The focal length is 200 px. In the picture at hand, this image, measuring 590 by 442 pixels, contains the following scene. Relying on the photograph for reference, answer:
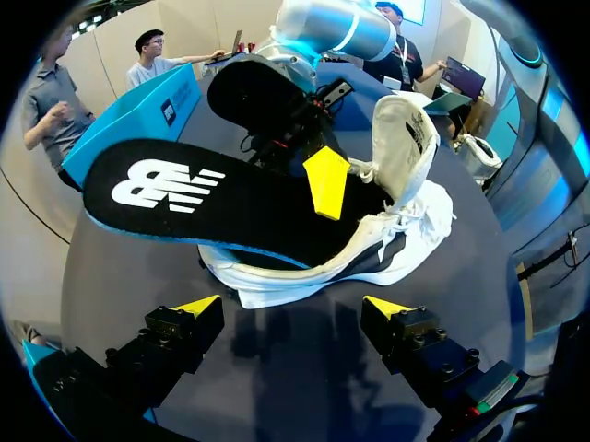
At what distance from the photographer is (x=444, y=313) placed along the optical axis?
0.171 m

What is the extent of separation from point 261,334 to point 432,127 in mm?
231

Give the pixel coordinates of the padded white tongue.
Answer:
(406,129)

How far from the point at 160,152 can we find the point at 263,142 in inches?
4.42

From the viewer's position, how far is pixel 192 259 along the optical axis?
0.220 meters

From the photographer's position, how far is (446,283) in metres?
0.190

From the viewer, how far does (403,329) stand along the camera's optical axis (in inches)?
2.39

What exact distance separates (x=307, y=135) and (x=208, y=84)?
2.383 feet

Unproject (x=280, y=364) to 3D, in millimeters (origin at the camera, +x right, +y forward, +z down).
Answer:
(-13, 161, 141)

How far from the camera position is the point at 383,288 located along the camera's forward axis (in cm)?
19.6

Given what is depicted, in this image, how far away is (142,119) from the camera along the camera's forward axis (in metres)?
0.219

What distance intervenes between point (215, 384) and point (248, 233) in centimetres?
18.8

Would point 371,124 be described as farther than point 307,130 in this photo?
Yes

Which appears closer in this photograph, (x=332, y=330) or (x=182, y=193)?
(x=182, y=193)

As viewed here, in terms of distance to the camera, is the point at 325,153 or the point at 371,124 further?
the point at 371,124

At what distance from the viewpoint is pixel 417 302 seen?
183mm

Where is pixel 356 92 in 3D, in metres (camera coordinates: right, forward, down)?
(0.185, 0.454, -0.390)

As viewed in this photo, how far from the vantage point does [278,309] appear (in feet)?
0.625
